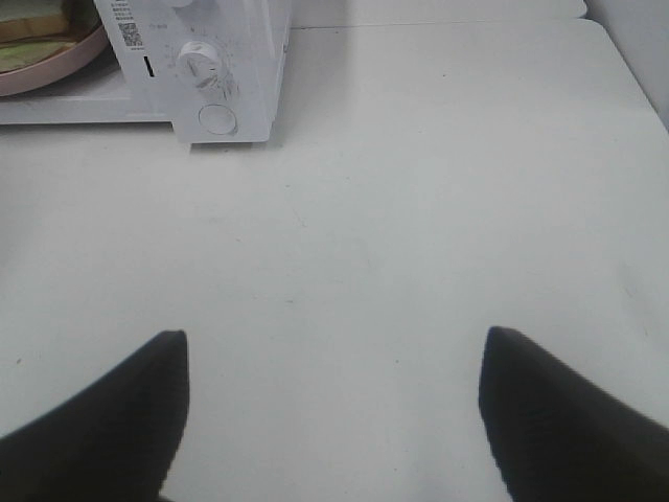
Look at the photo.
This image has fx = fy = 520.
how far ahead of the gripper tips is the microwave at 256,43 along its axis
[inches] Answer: That'd be 15.1 inches.
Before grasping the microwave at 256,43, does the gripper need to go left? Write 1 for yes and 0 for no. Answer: 1
